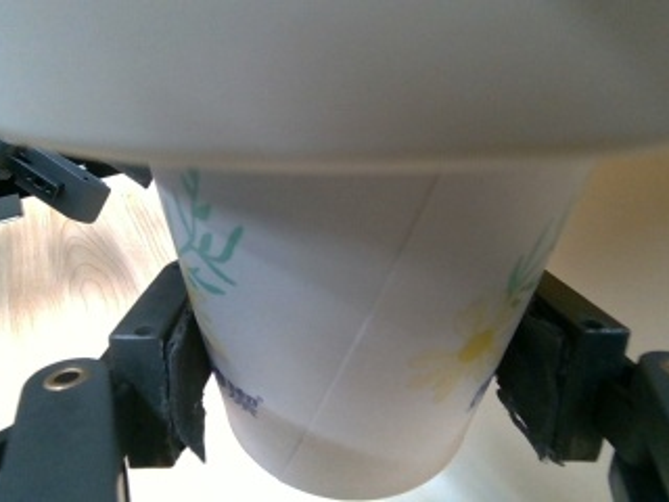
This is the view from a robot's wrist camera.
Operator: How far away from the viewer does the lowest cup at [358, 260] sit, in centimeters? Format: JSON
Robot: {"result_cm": 5.3}
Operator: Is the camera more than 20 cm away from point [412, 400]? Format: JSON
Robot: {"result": false}
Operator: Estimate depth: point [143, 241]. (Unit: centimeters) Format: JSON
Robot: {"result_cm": 32.7}
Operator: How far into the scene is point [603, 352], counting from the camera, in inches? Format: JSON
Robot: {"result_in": 2.8}
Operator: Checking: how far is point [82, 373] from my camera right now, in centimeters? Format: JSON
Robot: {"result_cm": 6.3}
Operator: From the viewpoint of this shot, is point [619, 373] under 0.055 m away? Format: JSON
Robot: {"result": false}
